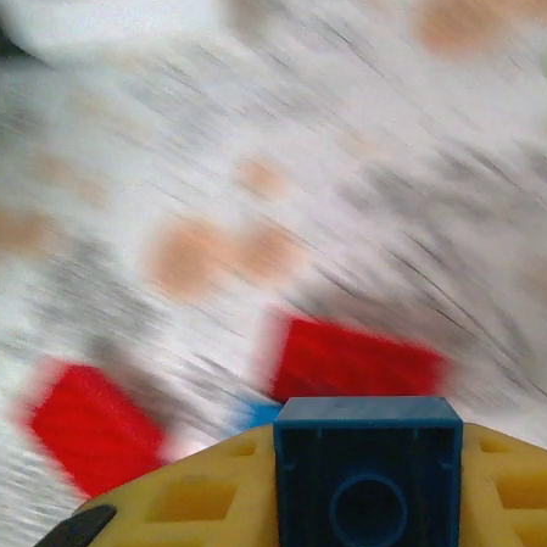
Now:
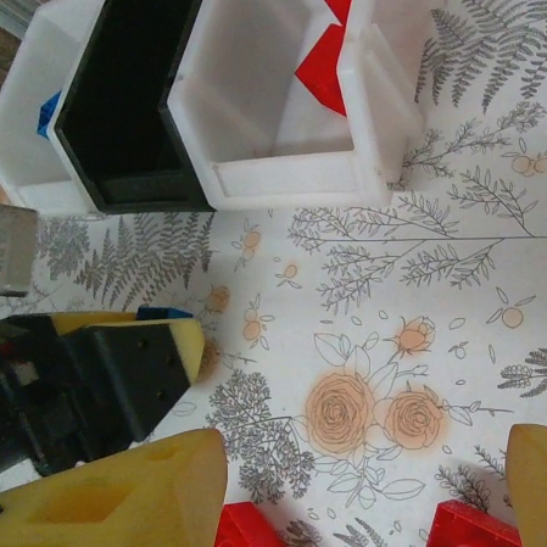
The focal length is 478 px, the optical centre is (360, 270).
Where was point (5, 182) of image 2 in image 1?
out of view
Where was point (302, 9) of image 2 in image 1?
out of view
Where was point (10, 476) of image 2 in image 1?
out of view
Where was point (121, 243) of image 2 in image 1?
out of view
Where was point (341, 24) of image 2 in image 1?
out of view
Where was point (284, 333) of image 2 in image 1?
[124, 192]
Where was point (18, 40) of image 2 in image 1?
out of view
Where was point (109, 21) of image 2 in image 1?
out of view
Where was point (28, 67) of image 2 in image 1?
out of view
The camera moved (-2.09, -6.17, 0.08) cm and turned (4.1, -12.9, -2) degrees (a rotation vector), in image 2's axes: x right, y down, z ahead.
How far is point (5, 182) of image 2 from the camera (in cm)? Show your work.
In image 1: out of view, so can't triangulate
Depth by eye ≈ 39.6 cm
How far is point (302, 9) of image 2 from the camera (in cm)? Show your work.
In image 1: out of view, so can't triangulate
Depth by eye ≈ 33.6 cm
